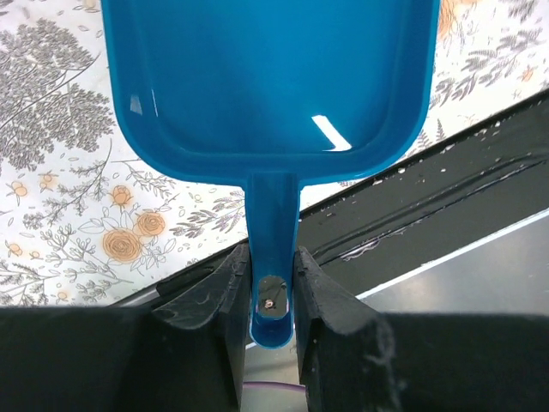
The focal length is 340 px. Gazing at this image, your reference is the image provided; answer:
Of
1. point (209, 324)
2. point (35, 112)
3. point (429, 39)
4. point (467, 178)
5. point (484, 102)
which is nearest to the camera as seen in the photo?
point (209, 324)

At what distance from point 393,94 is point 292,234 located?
0.226 feet

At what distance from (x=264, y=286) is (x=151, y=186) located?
22.7 centimetres

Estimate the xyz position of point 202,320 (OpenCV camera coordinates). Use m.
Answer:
(-0.014, 0.022, 0.066)

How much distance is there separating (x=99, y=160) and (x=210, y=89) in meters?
0.222

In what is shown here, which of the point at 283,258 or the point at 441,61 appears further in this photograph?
the point at 441,61

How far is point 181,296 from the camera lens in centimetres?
8.8

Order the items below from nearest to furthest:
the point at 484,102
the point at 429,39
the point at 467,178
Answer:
1. the point at 429,39
2. the point at 484,102
3. the point at 467,178

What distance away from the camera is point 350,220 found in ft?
1.152

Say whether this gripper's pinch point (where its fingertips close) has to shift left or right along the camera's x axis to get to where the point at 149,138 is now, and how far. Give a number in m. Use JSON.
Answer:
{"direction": "left", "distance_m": 0.047}

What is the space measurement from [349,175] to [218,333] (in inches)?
3.40

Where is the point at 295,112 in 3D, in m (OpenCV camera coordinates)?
(0.008, -0.040, 0.136)

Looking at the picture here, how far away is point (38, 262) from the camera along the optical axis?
0.346 m

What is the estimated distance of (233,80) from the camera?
0.132m

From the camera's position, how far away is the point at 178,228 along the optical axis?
342 millimetres

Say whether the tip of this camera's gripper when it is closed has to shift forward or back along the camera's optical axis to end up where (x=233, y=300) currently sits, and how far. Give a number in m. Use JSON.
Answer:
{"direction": "back", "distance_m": 0.065}

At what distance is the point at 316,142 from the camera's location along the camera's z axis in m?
0.139

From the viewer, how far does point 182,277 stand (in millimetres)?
368

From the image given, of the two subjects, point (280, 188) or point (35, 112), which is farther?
point (35, 112)

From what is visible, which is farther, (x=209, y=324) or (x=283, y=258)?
(x=283, y=258)

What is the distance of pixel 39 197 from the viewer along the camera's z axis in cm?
31.9

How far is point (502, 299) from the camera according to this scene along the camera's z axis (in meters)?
0.408

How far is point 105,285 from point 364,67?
35.0 centimetres

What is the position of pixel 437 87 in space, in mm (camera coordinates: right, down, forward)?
(148, -111, 304)

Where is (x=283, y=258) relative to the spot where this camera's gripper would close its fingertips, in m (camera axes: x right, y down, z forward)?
(0.005, 0.000, -0.017)

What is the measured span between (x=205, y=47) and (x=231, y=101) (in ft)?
0.072

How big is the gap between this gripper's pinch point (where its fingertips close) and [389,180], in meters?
0.225
